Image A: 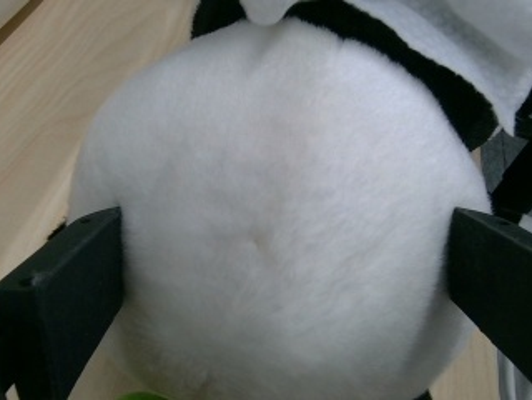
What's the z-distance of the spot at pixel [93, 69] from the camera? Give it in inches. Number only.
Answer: 8.9
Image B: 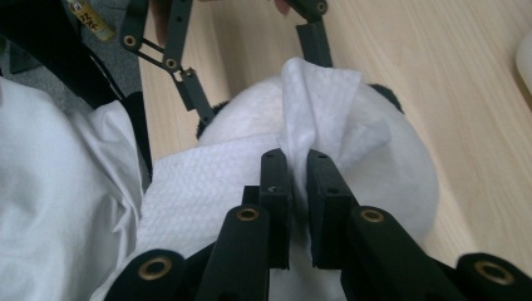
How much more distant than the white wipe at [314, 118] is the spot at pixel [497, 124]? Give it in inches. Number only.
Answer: 4.6
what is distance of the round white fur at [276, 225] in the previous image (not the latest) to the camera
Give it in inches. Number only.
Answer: 2.8
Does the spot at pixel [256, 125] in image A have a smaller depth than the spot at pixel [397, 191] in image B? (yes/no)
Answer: yes
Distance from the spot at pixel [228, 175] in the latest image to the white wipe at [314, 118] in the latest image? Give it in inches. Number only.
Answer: 1.5
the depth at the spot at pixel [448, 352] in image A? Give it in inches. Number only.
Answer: 3.4
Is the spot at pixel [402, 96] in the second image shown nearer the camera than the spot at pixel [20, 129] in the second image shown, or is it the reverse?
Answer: spot at pixel [402, 96] in the second image shown
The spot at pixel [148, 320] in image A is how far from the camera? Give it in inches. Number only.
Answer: 3.2
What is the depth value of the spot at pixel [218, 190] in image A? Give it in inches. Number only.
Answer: 2.9
